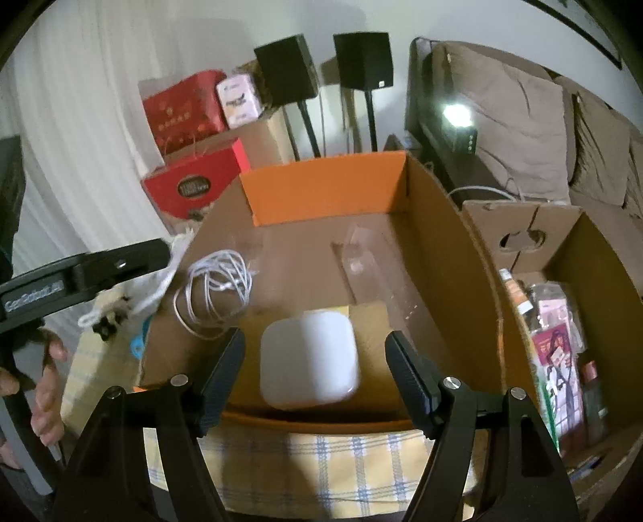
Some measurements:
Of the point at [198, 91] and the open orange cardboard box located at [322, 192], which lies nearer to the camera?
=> The open orange cardboard box located at [322, 192] is closer to the camera.
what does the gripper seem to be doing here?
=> it seems to be reaching for the white rounded square item in the box, maybe to pick it up or after putting it in.
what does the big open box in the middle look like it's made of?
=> it looks like it's made of cardboard.
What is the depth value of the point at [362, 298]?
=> 253 mm, roughly.
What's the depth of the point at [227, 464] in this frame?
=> Maybe 157 mm.
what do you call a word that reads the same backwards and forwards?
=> a palindrome
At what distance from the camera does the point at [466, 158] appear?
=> About 463 mm from the camera.
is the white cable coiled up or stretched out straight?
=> the white cable is loosely coiled up.
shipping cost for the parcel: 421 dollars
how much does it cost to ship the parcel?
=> shipping the parcel costs 421 dollars.
